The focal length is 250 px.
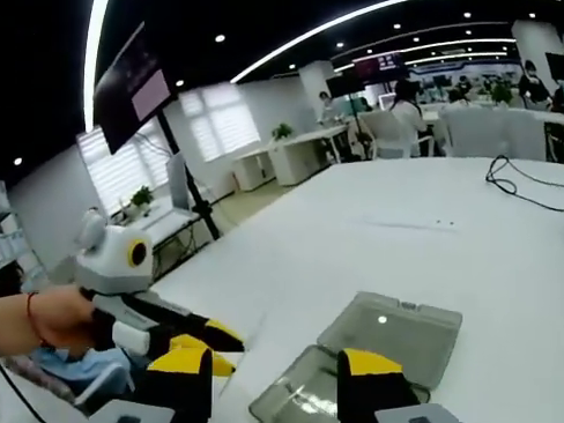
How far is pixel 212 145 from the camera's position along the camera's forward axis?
5091mm

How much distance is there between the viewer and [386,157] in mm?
2063

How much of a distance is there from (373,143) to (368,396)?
2395 mm

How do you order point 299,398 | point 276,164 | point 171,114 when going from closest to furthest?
point 299,398
point 276,164
point 171,114

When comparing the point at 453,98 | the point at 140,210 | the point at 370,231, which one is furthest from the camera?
the point at 140,210

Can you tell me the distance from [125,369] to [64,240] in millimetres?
4264

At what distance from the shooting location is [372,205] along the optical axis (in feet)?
2.263

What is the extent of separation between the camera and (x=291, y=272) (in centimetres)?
51.7

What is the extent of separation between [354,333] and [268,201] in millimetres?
3558

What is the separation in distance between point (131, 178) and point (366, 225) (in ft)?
15.640

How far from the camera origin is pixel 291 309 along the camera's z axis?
406mm

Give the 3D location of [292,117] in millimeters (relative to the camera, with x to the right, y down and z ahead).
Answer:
(306, -2572, 6318)

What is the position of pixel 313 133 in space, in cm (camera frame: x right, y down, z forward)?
(57.6, -142.7, 427.6)

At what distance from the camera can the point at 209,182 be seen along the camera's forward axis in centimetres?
504.3

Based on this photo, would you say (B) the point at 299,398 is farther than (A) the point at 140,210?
No

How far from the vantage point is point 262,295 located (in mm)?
472

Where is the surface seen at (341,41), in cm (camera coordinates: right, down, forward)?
(139.0, -403.1, 458.6)

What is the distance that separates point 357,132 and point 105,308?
13.901ft

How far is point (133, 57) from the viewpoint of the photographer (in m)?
0.656

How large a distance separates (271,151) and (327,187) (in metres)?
3.269

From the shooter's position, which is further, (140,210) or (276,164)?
(276,164)

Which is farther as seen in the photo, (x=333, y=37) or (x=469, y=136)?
(x=333, y=37)

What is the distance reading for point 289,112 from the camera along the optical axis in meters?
6.272
